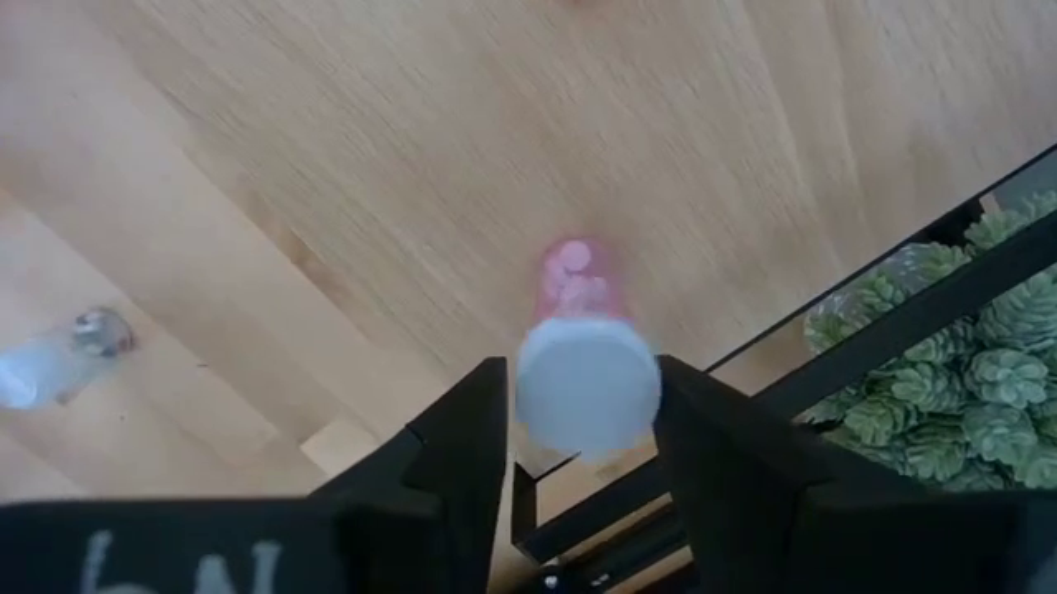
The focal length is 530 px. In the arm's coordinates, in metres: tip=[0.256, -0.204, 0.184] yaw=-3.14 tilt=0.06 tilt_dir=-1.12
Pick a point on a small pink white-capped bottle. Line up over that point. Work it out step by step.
Small pink white-capped bottle: pixel (582, 367)
Going straight down, the gripper lands at: (579, 387)
Gap right in the picture ~ 0.000 m
Gap up in the picture ~ 0.010 m
Picture right, in the arm's axes = (cos(yaw), sin(yaw)) = (cos(-3.14), sin(-3.14)) = (-1.000, -0.002)
Picture up, in the arm's axes = (-sin(yaw), cos(yaw)) = (0.002, -1.000)
Move = gap right * picture right + gap up * picture up = 0.000 * (-1.000, -0.002) + 0.010 * (0.002, -1.000) = (0.000, -0.010) m
New position = tip + move = (0.256, -0.204) + (0.000, -0.010) = (0.256, -0.214) m
Length of the move = sqrt(0.000**2 + (-0.010)**2) = 0.010 m
Lined up before the move (within 0.02 m)? 0.010 < 0.02, so yes
